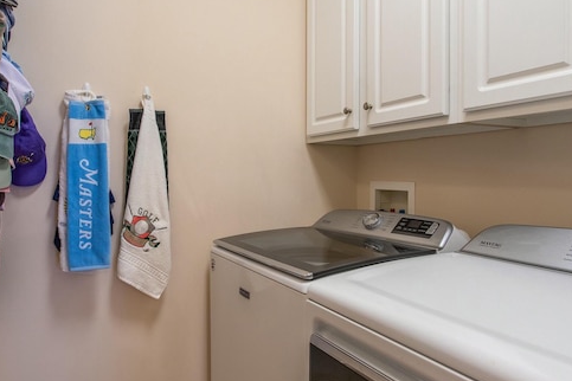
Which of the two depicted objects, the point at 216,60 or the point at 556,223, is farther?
the point at 216,60

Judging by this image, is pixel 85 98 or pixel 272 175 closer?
pixel 85 98

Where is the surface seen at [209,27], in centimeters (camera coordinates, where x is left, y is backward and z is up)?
(33, -153, 70)

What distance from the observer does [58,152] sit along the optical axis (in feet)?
4.29

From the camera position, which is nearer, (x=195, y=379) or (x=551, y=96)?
(x=551, y=96)

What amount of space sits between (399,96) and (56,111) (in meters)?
1.22

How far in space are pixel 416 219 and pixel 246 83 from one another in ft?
3.04

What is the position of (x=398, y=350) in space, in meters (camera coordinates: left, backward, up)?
(-0.20, -0.63, -0.28)

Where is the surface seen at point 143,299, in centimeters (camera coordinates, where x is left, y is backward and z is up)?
(57, -146, -44)

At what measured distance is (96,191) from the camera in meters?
1.28

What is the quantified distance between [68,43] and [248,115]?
0.72 m

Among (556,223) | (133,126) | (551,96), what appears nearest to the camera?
(551,96)

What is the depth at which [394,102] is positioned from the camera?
1.24 meters

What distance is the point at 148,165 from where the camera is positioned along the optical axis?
1378 millimetres

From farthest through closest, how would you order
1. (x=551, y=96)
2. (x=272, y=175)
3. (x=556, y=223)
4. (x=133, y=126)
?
1. (x=272, y=175)
2. (x=133, y=126)
3. (x=556, y=223)
4. (x=551, y=96)

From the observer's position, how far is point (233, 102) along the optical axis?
1.59 meters

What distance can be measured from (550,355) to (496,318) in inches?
4.8

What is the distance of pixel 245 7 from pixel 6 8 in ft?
2.85

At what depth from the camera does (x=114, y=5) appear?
1368 mm

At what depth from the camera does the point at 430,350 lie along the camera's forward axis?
58 cm

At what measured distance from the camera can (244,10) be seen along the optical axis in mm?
1587

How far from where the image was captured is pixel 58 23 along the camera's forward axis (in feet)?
4.25

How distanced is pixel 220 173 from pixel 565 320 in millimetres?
1266
